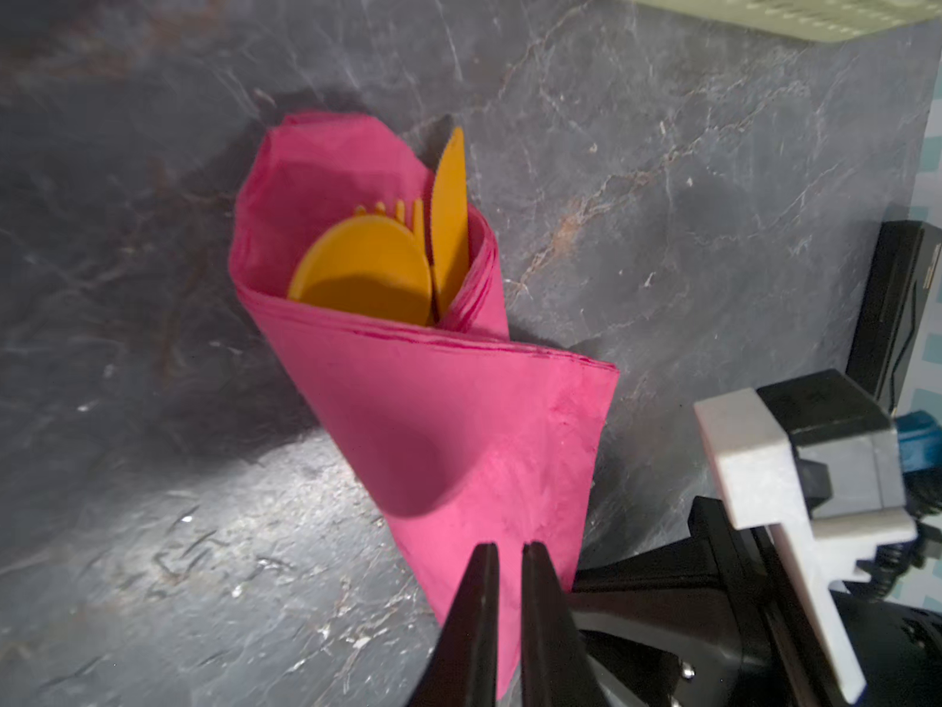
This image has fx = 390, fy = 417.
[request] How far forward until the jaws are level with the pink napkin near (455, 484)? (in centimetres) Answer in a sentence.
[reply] To be level with the pink napkin near (455, 484), the gripper must still advance 3.2 cm.
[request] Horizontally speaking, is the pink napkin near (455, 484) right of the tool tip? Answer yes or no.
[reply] No.
